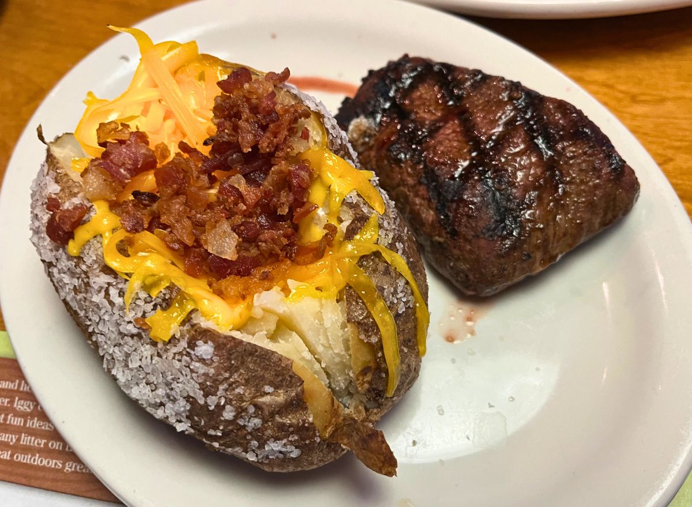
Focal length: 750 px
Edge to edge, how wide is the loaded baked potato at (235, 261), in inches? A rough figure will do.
3 inches.
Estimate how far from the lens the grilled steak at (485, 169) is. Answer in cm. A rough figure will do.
22 centimeters.
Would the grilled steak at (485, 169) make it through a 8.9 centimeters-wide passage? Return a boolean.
True
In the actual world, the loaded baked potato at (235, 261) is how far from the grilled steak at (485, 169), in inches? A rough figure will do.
3 inches.
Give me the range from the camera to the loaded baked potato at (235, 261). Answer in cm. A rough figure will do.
18 centimeters.
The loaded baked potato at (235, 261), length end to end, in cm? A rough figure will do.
12 centimeters.
